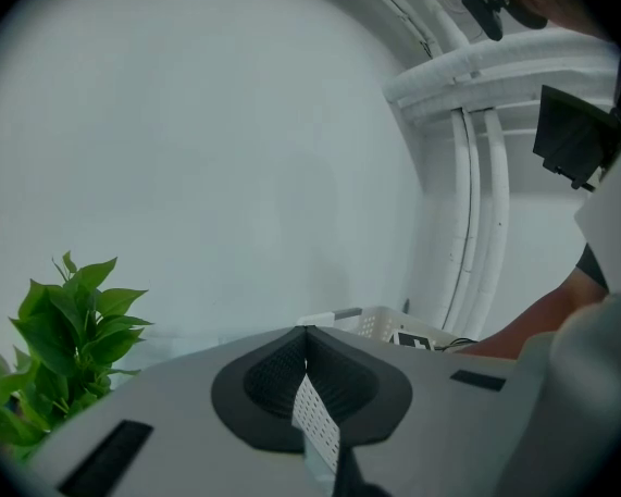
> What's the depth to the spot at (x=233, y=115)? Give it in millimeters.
370 millimeters
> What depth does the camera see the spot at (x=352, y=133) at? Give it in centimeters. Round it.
60 centimeters
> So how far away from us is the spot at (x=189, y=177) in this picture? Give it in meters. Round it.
0.35 meters
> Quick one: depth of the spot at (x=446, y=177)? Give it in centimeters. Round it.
87 centimeters
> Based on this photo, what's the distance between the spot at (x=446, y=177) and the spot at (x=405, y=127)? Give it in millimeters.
427 millimeters
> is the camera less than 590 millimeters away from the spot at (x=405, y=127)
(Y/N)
N
